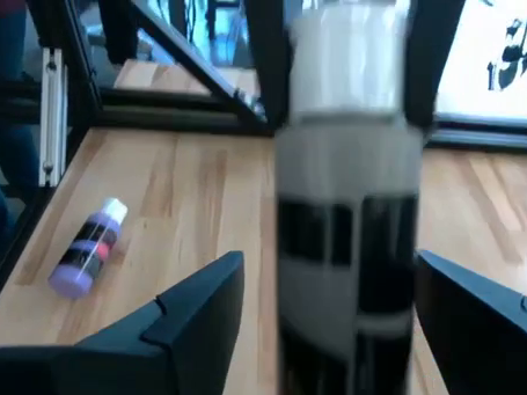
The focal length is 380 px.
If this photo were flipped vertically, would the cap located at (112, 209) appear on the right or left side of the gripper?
Left
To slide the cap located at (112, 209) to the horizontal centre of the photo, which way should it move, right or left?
Right
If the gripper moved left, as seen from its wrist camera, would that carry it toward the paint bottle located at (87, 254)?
Yes
